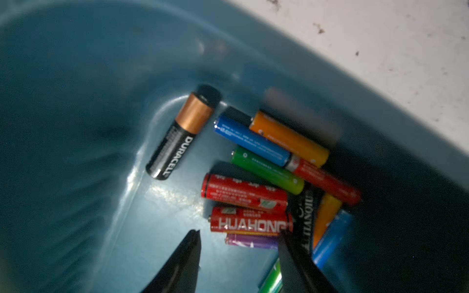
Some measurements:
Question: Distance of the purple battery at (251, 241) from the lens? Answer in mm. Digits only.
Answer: 99

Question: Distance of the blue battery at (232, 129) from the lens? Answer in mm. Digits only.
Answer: 85

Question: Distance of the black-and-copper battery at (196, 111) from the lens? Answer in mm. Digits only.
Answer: 81

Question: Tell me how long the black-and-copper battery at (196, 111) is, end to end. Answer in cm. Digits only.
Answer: 6

